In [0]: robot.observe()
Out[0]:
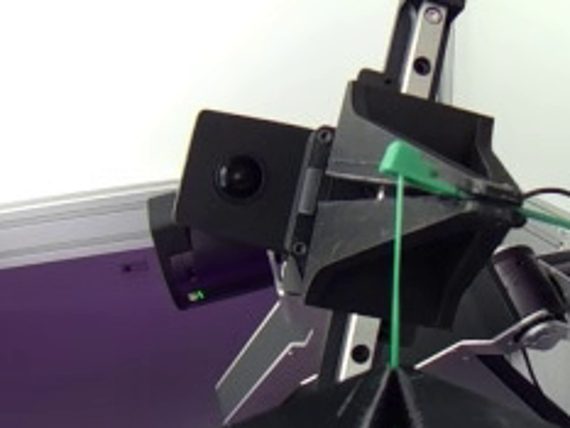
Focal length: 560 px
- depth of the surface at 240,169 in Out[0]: 20.2 cm
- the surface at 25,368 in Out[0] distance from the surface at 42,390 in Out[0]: 15.3 cm
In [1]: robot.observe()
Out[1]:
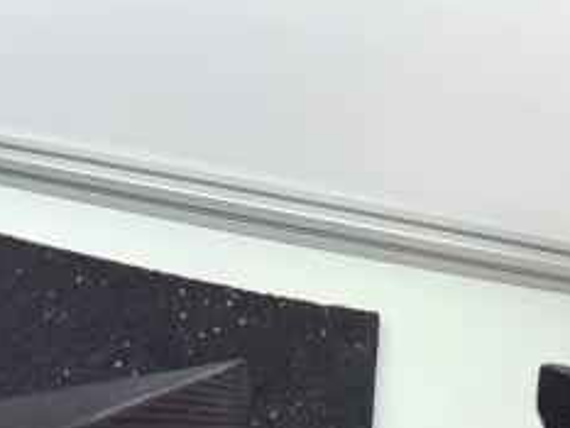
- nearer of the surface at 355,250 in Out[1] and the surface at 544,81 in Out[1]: the surface at 544,81 in Out[1]
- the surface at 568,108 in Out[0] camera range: 51.3 cm
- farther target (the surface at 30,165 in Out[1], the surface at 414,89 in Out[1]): the surface at 30,165 in Out[1]
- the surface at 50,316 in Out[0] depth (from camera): 225.2 cm
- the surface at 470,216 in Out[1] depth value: 54.8 cm
